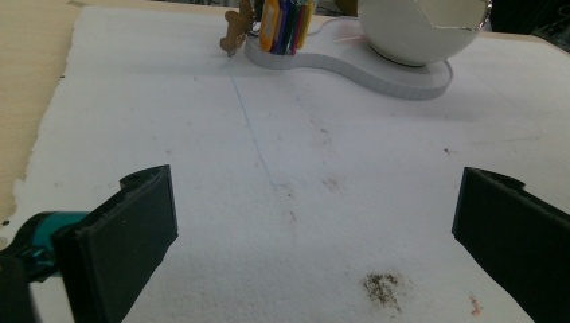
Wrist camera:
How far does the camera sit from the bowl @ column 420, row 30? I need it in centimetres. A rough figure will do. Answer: Somewhere near 28 centimetres.
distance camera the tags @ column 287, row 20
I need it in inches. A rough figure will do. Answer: Looks like 10 inches.
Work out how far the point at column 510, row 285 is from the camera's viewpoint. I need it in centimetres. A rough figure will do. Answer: Looks like 7 centimetres.
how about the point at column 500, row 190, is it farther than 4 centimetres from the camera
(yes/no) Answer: yes
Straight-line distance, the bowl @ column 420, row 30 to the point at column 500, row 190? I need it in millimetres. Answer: My estimate is 255 millimetres.
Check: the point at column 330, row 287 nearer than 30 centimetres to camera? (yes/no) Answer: yes
